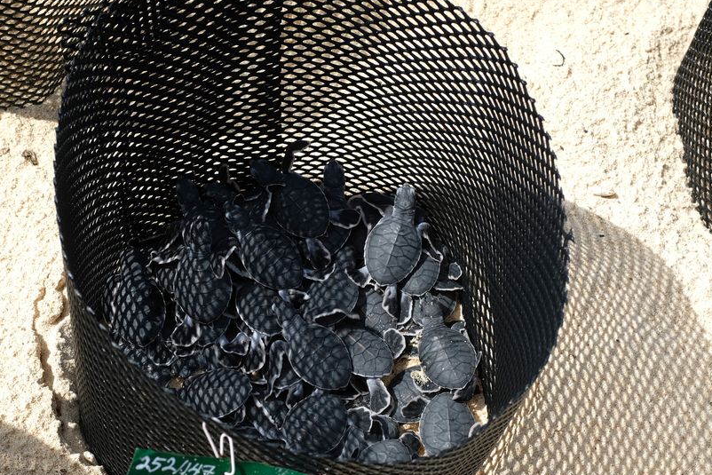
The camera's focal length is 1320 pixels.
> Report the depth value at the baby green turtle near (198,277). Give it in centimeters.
about 78.5 centimeters
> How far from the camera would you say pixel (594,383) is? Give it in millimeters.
about 800 millimeters
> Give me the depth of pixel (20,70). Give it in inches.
about 34.3 inches
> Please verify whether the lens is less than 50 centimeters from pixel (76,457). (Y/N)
N
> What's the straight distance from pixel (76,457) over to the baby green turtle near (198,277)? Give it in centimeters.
about 12.8 centimeters
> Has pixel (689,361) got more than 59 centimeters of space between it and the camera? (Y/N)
Y
